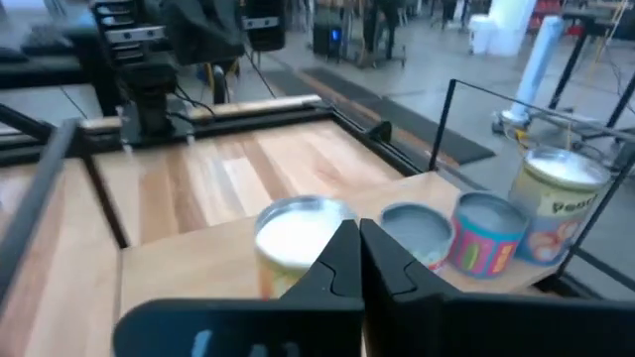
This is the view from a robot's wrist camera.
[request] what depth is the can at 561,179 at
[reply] 0.277 m
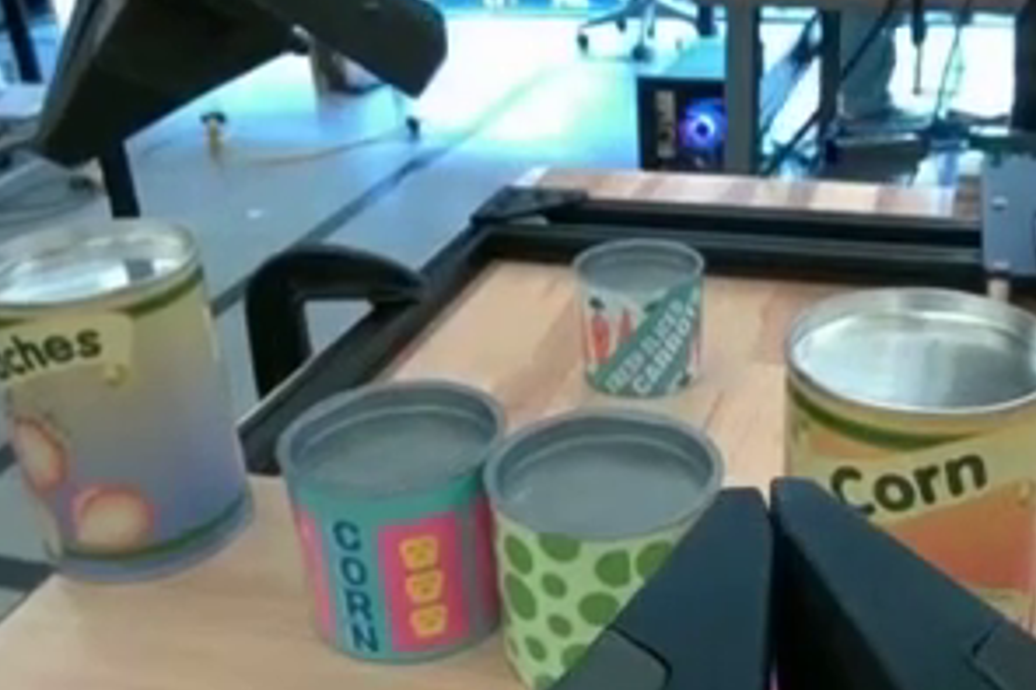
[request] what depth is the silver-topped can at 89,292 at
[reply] 0.322 m
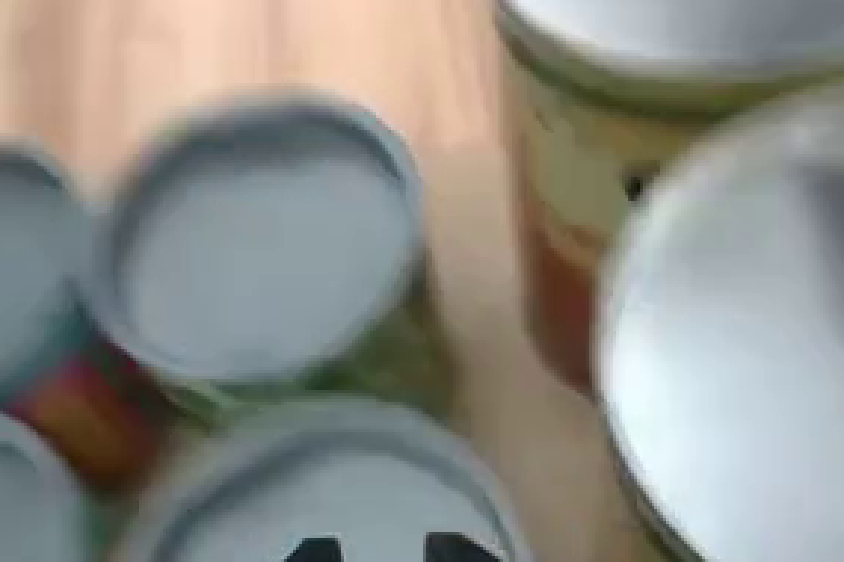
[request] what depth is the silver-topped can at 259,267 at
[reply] 0.170 m
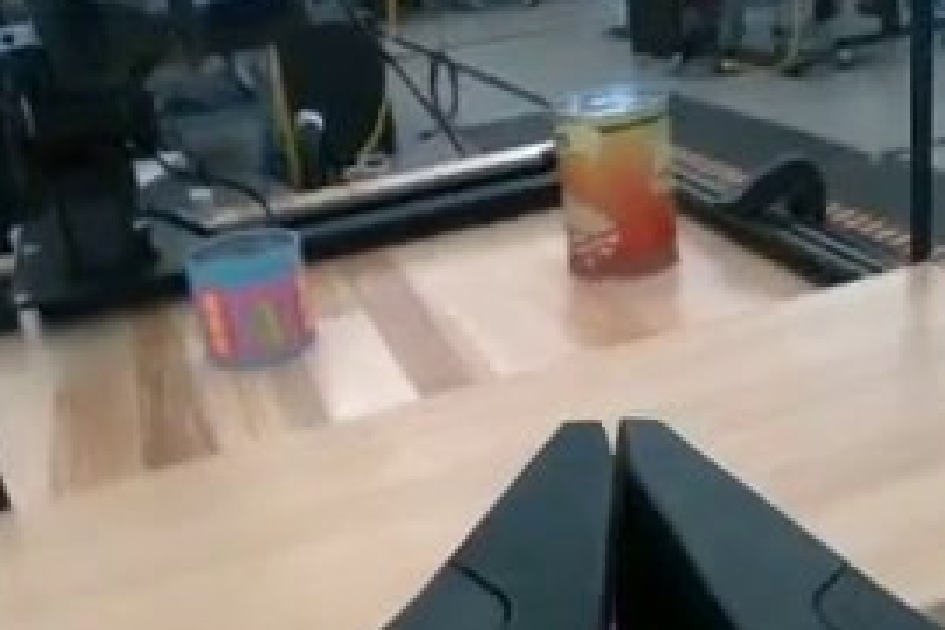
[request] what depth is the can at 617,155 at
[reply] 0.655 m
